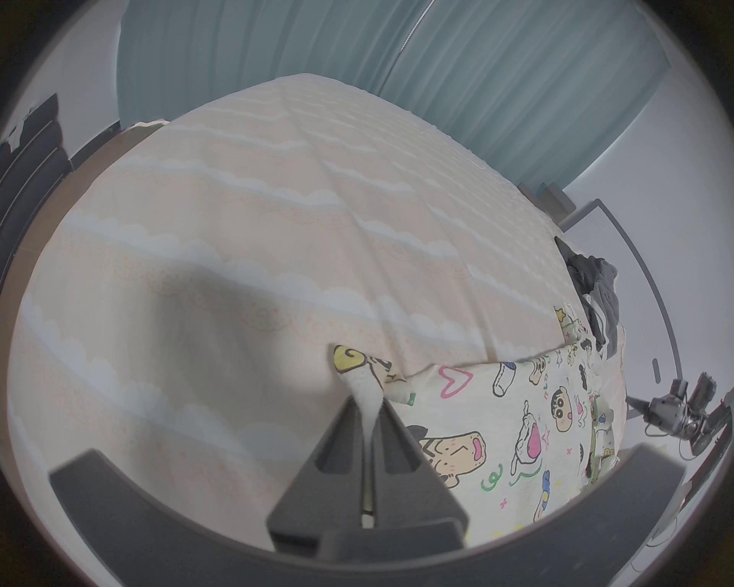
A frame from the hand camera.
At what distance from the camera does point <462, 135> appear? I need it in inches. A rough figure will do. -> The camera is 36 in from point <462, 135>.
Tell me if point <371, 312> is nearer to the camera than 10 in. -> Yep
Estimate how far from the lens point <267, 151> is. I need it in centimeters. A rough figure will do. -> Maybe 15 cm.
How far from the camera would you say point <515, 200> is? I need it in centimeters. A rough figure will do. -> Depth: 61 cm.
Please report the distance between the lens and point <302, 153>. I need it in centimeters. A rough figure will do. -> It's roughly 17 cm from the lens.
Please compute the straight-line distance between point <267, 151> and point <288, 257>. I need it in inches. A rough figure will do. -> ~5 in
